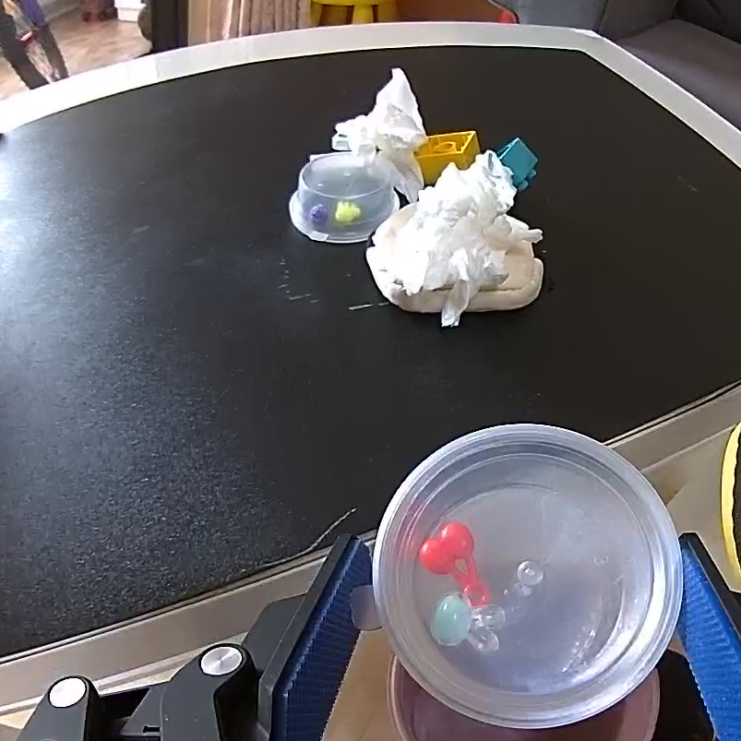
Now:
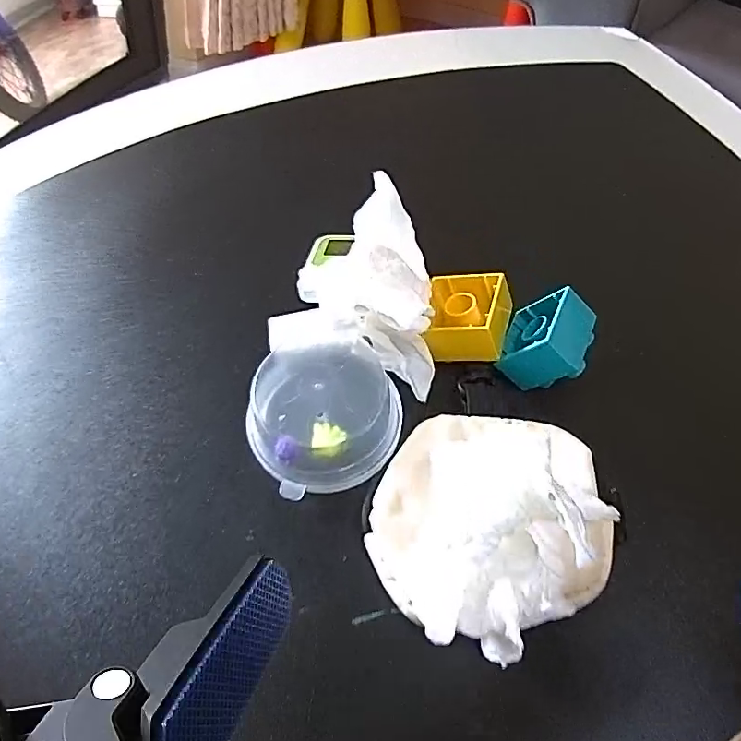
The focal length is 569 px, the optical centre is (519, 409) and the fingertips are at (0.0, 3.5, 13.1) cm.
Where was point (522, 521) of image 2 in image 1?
[474, 211]
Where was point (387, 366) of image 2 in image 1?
[391, 183]
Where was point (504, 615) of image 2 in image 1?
[459, 267]
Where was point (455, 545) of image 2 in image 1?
[426, 223]
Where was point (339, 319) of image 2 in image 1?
[361, 147]
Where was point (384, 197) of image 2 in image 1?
[398, 83]
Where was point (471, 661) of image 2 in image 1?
[433, 336]
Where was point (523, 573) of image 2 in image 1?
[474, 241]
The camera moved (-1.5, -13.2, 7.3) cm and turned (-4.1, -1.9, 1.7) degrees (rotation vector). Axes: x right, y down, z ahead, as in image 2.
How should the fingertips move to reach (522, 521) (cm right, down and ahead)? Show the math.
In image 1: (474, 211)
Lens distortion: small
Without the rotation = (474, 211) rotated by (4.1, 1.9, -1.7) degrees = (485, 166)
Disparity in y = 166 − 521 = -355 px
Pixels from centre = 166 − 409 = -243 px
Depth = (focal length × move down − pixels from centre × move ahead) / disparity = (569 × (-13.2) − (-243) × 7.3) / (-355) = (-7510.8 − (-1773.9)) / (-355) = -5736.9 / (-355) = 16.2 cm
Right of the camera = (x − centre x) × depth / focal length = (522 − 519) × 16.2 / 569 = 0.1 cm
Down from the camera = (y − centre y) × depth / focal length = (521 − 409) × 16.2 / 569 = 3.2 cm
Offset = (right, down, depth) − fingertips = (0.1, 3.2, 16.2) − (0.0, 3.5, 13.1) = (0.1, -0.3, 3.1) cm
Between the fingers? no
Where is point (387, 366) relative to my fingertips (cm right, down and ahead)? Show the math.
In image 1: (391, 183)
Lens distortion: too large to triangulate
Depth ≈ 22.0 cm
Right of the camera = (x − centre x) × depth / focal length = (387 − 519) × 22.0 / 569 = -5.1 cm
Down from the camera = (y − centre y) × depth / focal length = (366 − 409) × 22.0 / 569 = -1.7 cm
Offset = (right, down, depth) − fingertips = (-5.1, -1.7, 22.0) − (0.0, 3.5, 13.1) = (-5.1, -5.2, 8.9) cm
Between the fingers? no
